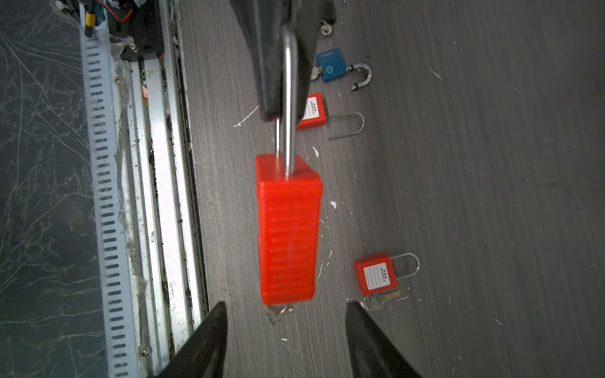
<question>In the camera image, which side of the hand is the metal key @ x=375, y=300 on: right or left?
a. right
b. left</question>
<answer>a.</answer>
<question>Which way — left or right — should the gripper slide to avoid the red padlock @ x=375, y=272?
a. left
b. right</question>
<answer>a.</answer>
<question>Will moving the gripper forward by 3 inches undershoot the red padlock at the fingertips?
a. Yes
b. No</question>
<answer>a.</answer>
